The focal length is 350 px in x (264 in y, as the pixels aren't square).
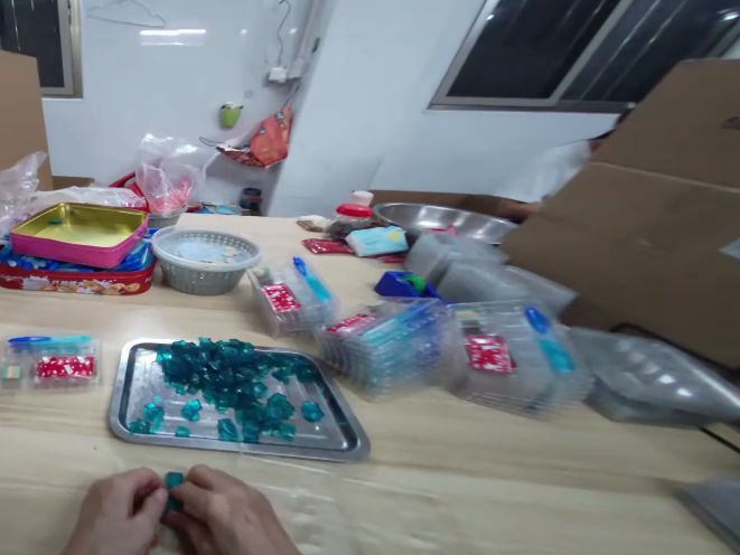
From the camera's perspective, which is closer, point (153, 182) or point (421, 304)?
point (421, 304)

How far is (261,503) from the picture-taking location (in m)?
0.337

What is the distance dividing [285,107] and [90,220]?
1.379 meters

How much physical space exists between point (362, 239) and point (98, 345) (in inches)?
32.17

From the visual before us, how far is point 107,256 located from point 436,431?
562mm

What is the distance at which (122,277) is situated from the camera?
589mm

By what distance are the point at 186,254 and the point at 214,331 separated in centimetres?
21.9

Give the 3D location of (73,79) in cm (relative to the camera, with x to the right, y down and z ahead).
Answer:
(-124.9, -133.7, 126.0)

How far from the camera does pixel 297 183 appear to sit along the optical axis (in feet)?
6.400

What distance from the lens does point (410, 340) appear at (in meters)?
0.616

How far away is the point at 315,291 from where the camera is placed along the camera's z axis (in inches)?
25.53

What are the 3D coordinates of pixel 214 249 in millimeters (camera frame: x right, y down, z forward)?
(-284, -74, 760)

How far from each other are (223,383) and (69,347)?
0.236m

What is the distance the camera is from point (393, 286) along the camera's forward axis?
3.027ft

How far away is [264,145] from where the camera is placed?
1.751 meters

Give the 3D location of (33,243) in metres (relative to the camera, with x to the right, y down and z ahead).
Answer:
(-0.553, -0.075, 0.468)

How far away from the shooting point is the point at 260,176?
7.080ft

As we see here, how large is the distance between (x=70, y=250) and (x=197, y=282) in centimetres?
26.4

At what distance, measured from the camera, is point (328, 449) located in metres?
0.495
